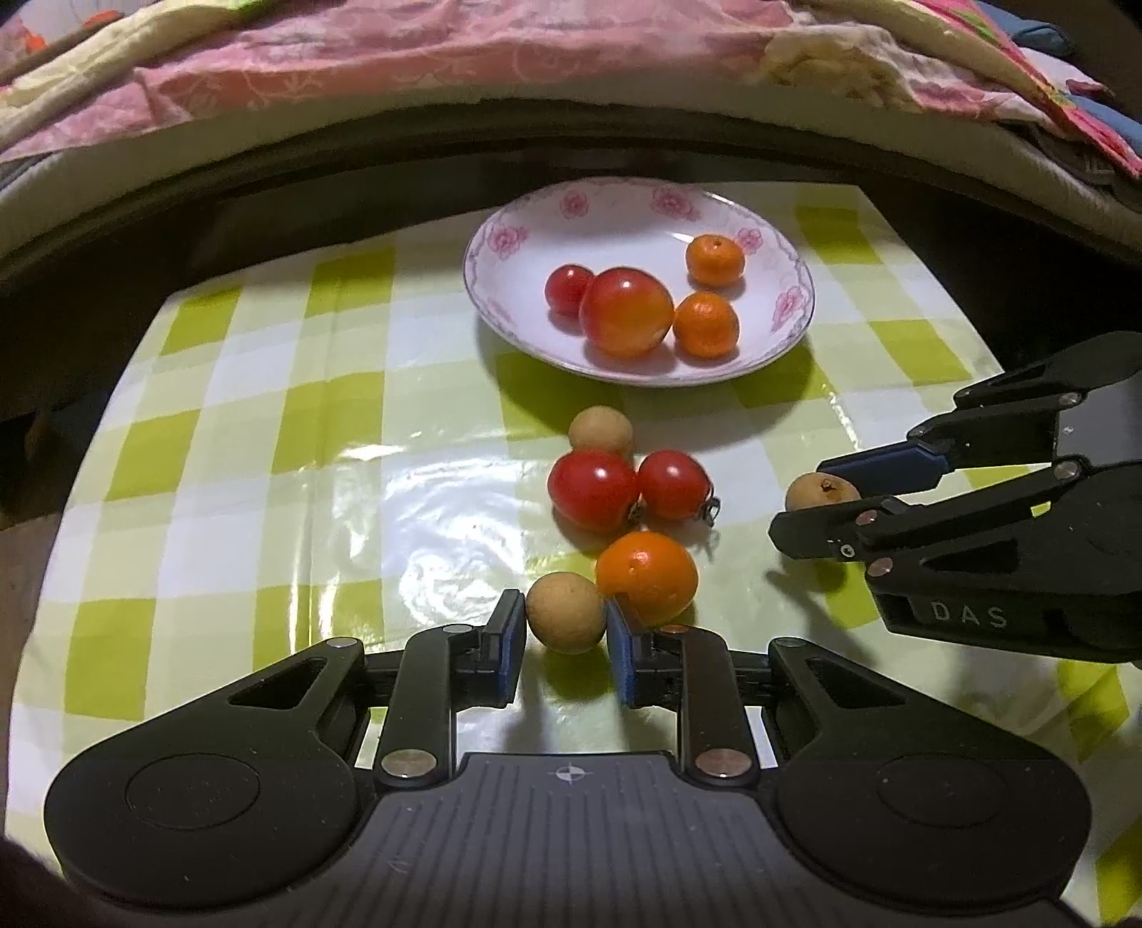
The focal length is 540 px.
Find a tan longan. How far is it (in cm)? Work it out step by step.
Pixel: (567, 612)
Endpoints: (561, 572), (570, 655)
Size in the image = √((570 - 561)² + (655 - 572)²) = 83 px
Actual size ≈ 2.4 cm
Depth = focal length × actual size / size in the image = 540 × 2.4 / 83 = 15.6 cm
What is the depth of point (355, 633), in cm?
18.0
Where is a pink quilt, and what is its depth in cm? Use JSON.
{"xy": [426, 55], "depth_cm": 21.4}
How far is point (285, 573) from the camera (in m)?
0.190
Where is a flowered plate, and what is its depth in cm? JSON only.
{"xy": [785, 315], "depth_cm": 24.6}
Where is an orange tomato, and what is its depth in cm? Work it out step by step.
Pixel: (644, 575)
Endpoints: (611, 544), (686, 608)
Size in the image = √((686 - 611)² + (608 - 544)²) = 99 px
Actual size ≈ 3.3 cm
Depth = focal length × actual size / size in the image = 540 × 3.3 / 99 = 18.0 cm
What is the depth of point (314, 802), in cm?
4.9
